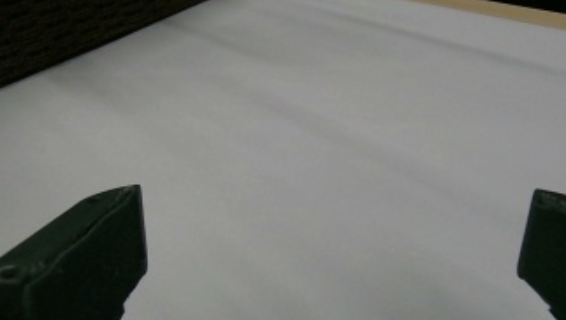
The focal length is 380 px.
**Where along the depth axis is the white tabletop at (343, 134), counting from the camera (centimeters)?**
It's about 27 centimeters away.

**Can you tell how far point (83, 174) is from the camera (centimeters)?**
Somewhere near 27 centimeters.

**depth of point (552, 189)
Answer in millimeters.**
That's 210 millimeters.

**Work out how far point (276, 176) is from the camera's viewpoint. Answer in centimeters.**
Roughly 24 centimeters from the viewpoint.

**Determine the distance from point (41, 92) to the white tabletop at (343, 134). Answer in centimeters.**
Around 29 centimeters.

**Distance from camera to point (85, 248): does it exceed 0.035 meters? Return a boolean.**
True

